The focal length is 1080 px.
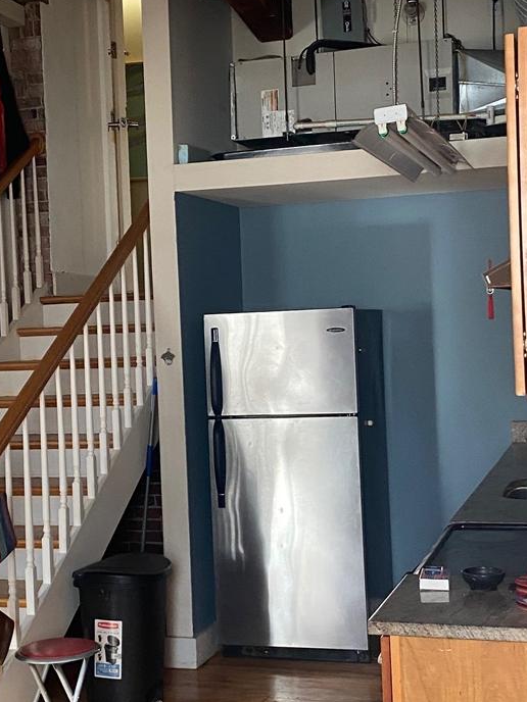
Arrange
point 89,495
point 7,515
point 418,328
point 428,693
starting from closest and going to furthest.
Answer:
point 428,693 < point 7,515 < point 89,495 < point 418,328

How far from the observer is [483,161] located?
4732 mm

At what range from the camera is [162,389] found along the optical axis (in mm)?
5188

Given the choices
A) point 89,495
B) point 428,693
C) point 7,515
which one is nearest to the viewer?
point 428,693

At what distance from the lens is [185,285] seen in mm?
5233

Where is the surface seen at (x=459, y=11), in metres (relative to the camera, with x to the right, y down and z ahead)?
(1.01, -1.75, 5.55)

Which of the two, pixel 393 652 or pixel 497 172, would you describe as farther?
pixel 497 172

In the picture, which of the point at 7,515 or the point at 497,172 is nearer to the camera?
the point at 7,515

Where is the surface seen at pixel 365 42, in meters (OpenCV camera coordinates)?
(0.53, -1.61, 5.62)

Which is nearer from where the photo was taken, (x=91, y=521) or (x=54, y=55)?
(x=91, y=521)

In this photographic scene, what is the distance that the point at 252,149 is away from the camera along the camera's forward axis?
562cm

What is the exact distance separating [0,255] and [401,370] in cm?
218

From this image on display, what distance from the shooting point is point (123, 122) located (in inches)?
257

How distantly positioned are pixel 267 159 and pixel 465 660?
127 inches

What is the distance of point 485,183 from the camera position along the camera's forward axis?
528 cm

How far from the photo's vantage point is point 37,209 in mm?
5914

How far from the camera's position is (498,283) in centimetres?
333

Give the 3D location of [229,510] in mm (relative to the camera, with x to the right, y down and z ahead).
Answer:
(-168, 784, 5276)

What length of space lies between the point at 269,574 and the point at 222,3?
3.05 meters

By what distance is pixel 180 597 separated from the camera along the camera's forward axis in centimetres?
517

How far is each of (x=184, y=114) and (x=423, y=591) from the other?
3415 millimetres

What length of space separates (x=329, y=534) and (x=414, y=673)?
2857 mm

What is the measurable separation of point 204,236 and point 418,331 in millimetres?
1228
